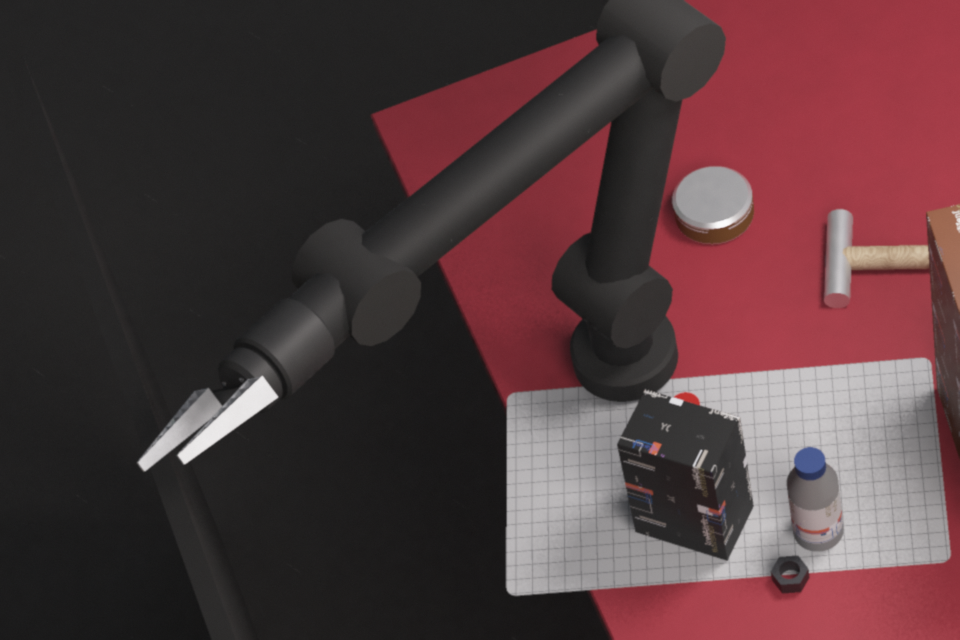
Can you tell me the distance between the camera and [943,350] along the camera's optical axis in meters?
2.943

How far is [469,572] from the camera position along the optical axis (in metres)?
3.799

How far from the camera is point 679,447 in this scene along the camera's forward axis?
2.881 meters

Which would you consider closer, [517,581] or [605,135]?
[517,581]

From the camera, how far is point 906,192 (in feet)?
10.576

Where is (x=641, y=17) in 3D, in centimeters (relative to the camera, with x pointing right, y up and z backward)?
(15.1, 28.2, -282.6)

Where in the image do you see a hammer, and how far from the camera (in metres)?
(860, 258), 3.152 metres

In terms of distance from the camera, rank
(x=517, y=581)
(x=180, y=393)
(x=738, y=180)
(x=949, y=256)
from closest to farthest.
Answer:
(x=949, y=256) < (x=517, y=581) < (x=738, y=180) < (x=180, y=393)

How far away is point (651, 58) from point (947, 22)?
65.6 centimetres

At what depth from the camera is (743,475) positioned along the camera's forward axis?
2.954m

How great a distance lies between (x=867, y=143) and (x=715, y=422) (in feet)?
1.689

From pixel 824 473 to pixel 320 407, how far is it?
1.219 meters

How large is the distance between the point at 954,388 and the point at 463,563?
1.034m

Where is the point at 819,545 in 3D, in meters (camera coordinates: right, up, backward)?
(0.332, -0.221, -2.964)

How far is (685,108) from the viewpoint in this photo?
334.2 cm

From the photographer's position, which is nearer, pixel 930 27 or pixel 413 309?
pixel 413 309

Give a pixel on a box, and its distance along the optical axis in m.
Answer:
(686, 474), 2.883 m

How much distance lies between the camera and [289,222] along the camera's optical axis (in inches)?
164.92

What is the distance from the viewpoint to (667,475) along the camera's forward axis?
290.0 centimetres
